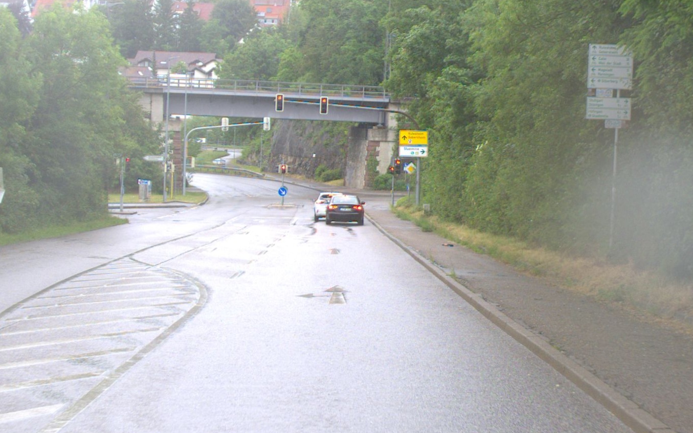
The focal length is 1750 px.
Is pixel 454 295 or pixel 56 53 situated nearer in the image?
pixel 454 295

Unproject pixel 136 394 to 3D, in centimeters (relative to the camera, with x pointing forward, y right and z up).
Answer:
(1339, -161, -135)

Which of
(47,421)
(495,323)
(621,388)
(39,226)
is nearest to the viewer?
(47,421)

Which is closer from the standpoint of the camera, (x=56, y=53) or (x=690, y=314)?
(x=690, y=314)

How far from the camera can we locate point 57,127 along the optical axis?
65.9m

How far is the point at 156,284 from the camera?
28.4m

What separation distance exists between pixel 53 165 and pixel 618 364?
170ft

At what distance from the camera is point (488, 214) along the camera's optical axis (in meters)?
65.1

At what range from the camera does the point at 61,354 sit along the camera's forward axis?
16575 mm

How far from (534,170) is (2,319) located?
3166 cm

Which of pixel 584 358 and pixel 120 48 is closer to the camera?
pixel 584 358

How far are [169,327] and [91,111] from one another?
4775cm

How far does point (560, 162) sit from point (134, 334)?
2661 centimetres

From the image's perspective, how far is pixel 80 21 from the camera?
6504cm

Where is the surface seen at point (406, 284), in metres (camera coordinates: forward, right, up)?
(29.54, 1.02, -1.14)

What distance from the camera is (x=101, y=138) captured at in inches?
2648

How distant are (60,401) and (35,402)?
21cm

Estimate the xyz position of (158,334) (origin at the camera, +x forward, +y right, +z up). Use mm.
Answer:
(18623, -2002, -1246)

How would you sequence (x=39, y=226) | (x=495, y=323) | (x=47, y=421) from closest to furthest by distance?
(x=47, y=421)
(x=495, y=323)
(x=39, y=226)

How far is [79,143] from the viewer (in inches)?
2647

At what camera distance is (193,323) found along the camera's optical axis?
66.7 feet

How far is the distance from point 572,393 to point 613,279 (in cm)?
1538

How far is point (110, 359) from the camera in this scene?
16113mm
